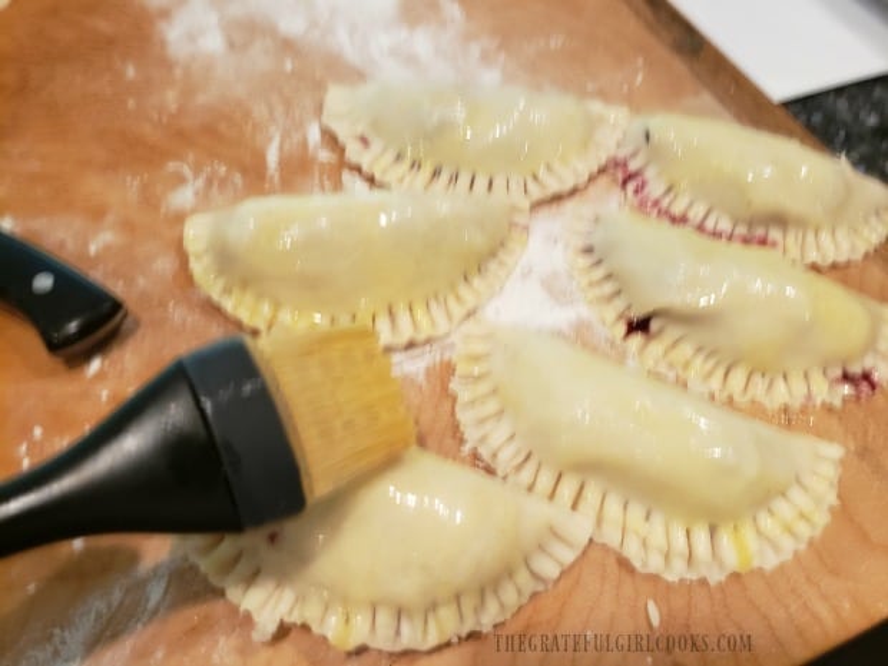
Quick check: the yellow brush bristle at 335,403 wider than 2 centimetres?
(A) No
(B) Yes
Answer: (B) Yes
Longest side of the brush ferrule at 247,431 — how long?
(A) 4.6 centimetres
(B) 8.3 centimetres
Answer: (A) 4.6 centimetres
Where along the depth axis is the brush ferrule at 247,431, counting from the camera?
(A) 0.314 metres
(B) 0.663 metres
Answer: (A) 0.314 metres
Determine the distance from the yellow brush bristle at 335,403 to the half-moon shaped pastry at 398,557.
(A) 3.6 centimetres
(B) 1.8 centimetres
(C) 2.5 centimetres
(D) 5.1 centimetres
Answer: (D) 5.1 centimetres
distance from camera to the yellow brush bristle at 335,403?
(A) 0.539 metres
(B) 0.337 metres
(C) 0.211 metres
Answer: (B) 0.337 metres
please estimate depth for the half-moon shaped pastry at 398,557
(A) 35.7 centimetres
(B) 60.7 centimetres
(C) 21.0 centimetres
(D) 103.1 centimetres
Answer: (A) 35.7 centimetres
